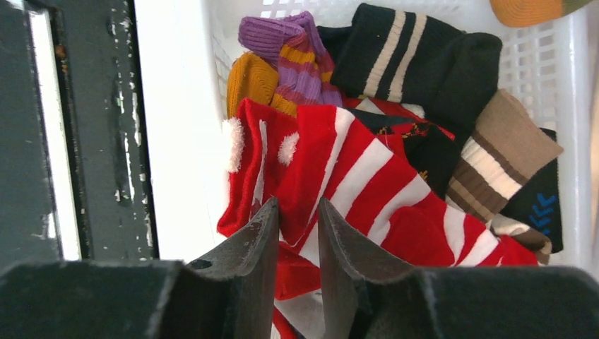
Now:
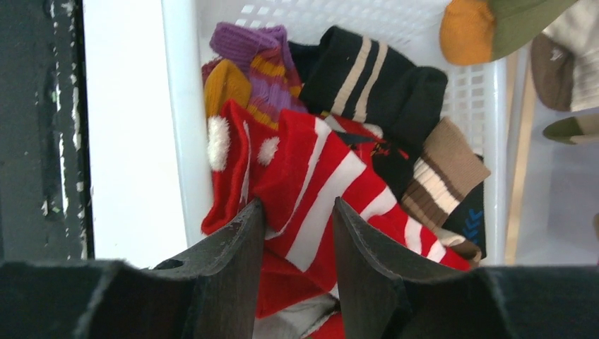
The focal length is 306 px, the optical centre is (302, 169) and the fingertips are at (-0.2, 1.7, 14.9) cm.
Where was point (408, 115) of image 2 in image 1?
[451, 90]
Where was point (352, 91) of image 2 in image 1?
[385, 70]
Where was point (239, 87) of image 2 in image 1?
[263, 78]
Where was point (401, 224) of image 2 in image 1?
[438, 214]
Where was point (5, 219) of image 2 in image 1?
[90, 204]
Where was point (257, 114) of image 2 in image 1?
[282, 103]
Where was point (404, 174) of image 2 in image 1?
[450, 155]
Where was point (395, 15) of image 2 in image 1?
out of view
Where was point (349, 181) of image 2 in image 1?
[372, 172]
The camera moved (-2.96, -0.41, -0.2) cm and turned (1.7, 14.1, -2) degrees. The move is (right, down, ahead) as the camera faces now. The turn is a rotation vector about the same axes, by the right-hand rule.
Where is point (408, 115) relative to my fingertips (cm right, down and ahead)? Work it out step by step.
Match in image 1: (451, 90)
Lens distortion: small
Corrected for the turn = (451, 90) rotated by (-1.7, -14.1, 2) degrees = (368, 109)
Disparity in x = 368 - 408 = -40 px
Pixels from centre = 368 - 302 = 66 px
Depth = (focal length × move right - pixels from centre × move ahead) / disparity = (306 × (-2.96) - 66 × (-0.2)) / (-40) = (-905.76 - (-13.2)) / (-40) = -892.56 / (-40) = 22.3 cm
Right of the camera = (x - centre x) × depth / focal length = (408 - 302) × 22.3 / 306 = 7.7 cm
Down from the camera = (y - centre y) × depth / focal length = (115 - 169) × 22.3 / 306 = -3.9 cm
Offset = (right, down, depth) - fingertips = (7.7, -3.9, 22.3) - (-0.2, 1.7, 14.9) = (7.9, -5.6, 7.4) cm
If I closed now, would that point be between the fingertips? no
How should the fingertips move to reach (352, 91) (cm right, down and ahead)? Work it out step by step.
Match in image 1: (385, 70)
Lens distortion: small
Corrected for the turn = (385, 70) rotated by (-1.7, -14.1, 2) degrees = (310, 85)
Disparity in x = 310 - 352 = -42 px
Pixels from centre = 310 - 302 = 8 px
Depth = (focal length × move right - pixels from centre × move ahead) / disparity = (306 × (-2.96) - 8 × (-0.2)) / (-42) = (-905.76 - (-1.6)) / (-42) = -904.16 / (-42) = 21.5 cm
Right of the camera = (x - centre x) × depth / focal length = (352 - 302) × 21.5 / 306 = 3.5 cm
Down from the camera = (y - centre y) × depth / focal length = (91 - 169) × 21.5 / 306 = -5.5 cm
Offset = (right, down, depth) - fingertips = (3.5, -5.5, 21.5) - (-0.2, 1.7, 14.9) = (3.7, -7.2, 6.6) cm
If I closed now, would that point be between the fingertips? no
